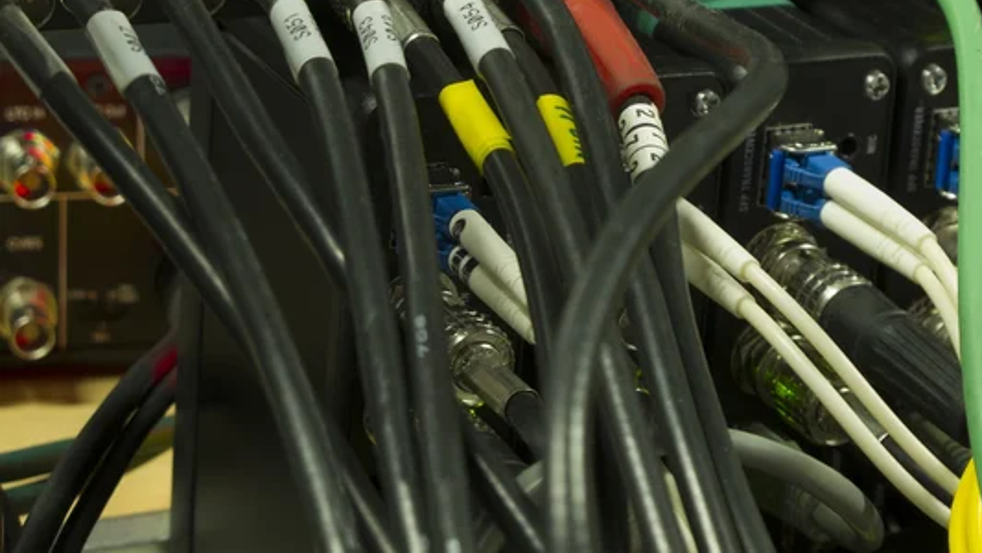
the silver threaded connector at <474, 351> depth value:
48 centimeters.
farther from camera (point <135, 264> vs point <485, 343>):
Point <135, 264>.
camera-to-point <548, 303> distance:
45 centimeters.
